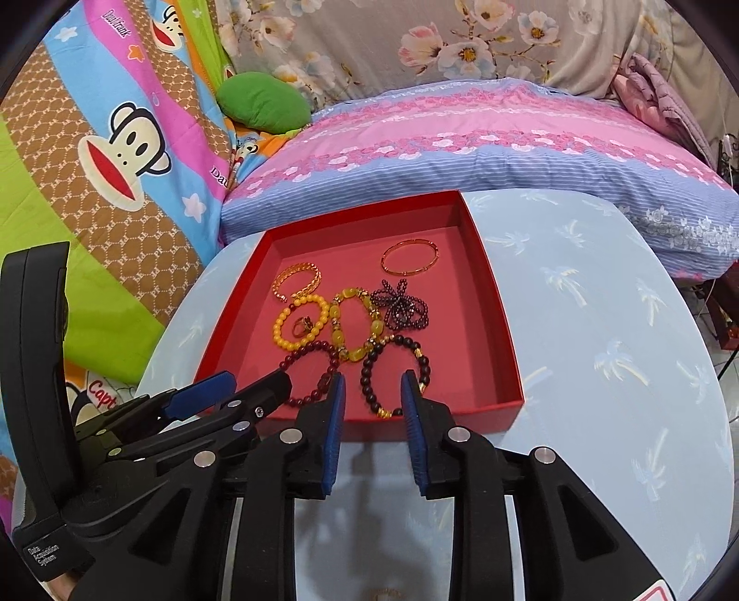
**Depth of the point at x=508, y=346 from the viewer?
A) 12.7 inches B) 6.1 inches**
B

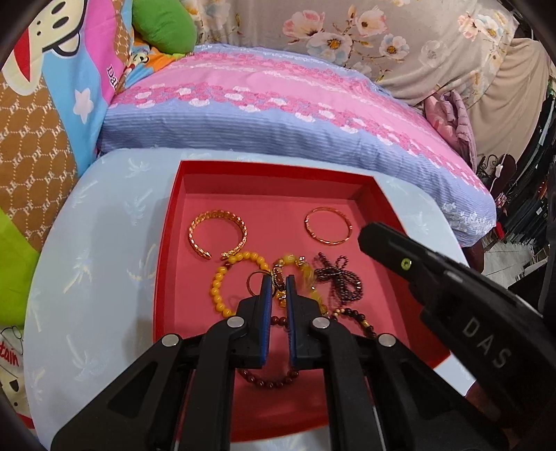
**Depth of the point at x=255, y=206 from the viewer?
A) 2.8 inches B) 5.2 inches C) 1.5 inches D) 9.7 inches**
D

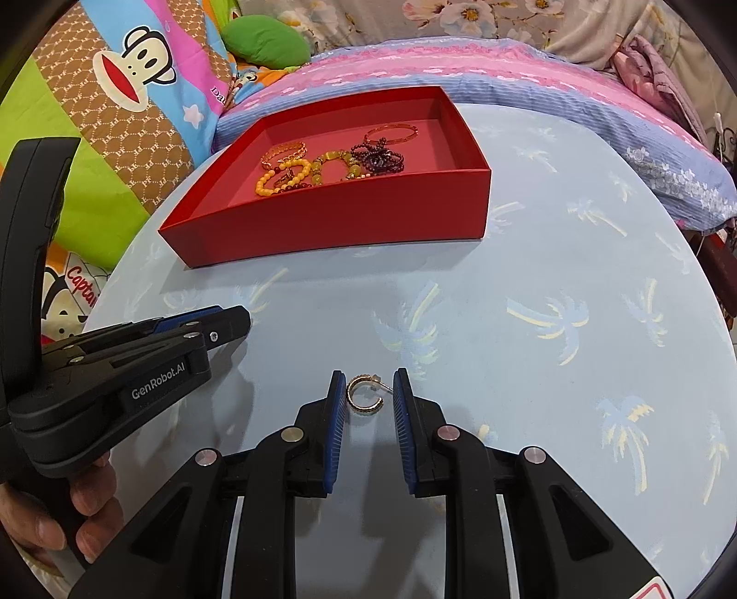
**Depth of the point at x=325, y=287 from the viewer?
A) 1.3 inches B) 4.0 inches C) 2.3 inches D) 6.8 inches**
D

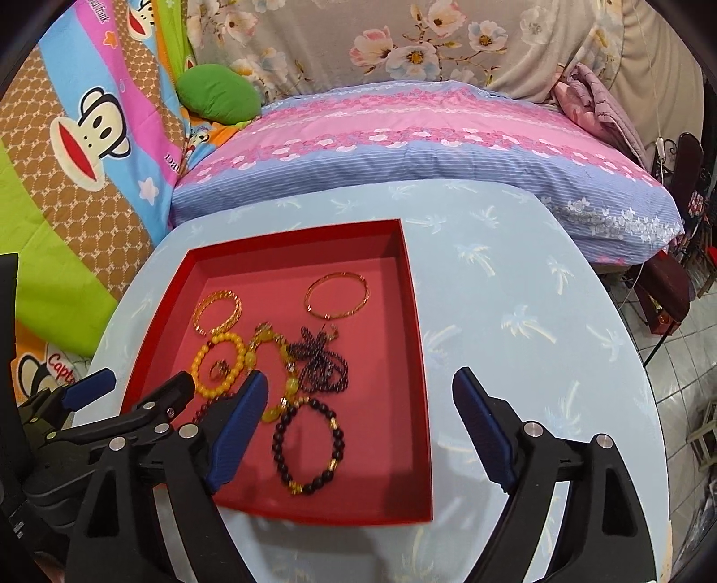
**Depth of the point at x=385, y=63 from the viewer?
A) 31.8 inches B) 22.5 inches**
A

